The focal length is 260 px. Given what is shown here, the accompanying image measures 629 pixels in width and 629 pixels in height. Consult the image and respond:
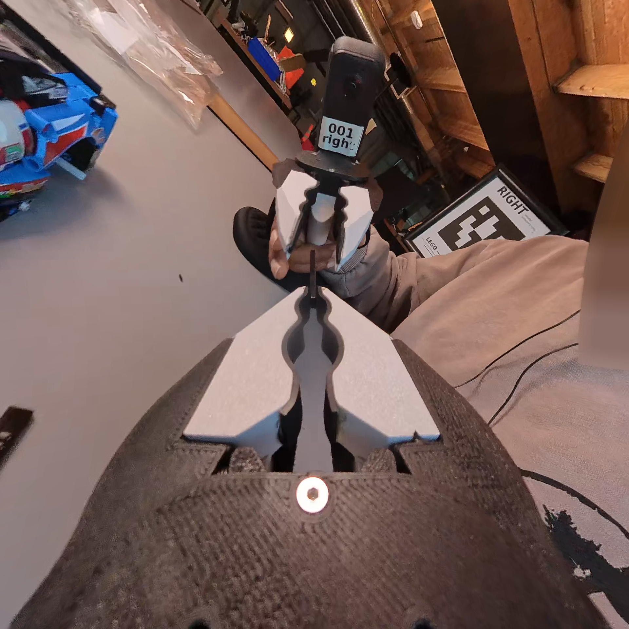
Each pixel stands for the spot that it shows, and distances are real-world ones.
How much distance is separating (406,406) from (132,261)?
0.666 feet

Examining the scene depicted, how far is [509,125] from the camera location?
356.6 centimetres

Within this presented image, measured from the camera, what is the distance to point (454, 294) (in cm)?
36.2

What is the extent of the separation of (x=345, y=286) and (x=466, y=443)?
349 millimetres

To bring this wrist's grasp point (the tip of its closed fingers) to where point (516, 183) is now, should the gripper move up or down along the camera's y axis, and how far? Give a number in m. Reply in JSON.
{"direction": "up", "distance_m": 0.329}

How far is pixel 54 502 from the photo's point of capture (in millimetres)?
100

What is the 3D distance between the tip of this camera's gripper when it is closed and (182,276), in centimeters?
12.7

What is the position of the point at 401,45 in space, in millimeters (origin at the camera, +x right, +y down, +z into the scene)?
(1622, -5012, 4921)

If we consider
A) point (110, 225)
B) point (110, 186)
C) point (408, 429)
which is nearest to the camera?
point (408, 429)

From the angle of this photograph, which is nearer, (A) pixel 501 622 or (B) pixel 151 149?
(A) pixel 501 622

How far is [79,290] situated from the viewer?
150 mm

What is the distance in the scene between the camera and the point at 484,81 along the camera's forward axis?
3.330 meters

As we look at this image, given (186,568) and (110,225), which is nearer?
(186,568)

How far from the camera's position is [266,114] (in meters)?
0.902

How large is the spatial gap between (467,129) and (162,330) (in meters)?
6.467

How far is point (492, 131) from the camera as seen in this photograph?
12.259ft

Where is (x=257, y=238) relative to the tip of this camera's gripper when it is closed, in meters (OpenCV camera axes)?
(-0.069, -0.077, 0.168)

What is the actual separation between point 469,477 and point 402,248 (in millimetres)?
2616

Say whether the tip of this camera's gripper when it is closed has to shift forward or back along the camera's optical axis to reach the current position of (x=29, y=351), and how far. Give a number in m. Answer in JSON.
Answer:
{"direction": "back", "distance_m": 0.034}

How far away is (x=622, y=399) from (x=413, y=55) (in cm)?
698.5

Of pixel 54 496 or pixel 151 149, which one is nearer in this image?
pixel 54 496

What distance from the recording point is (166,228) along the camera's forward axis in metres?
0.235

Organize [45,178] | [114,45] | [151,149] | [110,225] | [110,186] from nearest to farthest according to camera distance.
[45,178] < [110,225] < [110,186] < [151,149] < [114,45]

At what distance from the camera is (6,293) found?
0.407 feet

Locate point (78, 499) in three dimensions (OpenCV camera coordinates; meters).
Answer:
(-0.094, 0.073, 0.105)

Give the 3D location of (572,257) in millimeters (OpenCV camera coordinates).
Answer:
(309, -68, 316)

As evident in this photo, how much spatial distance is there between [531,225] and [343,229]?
29.51 inches
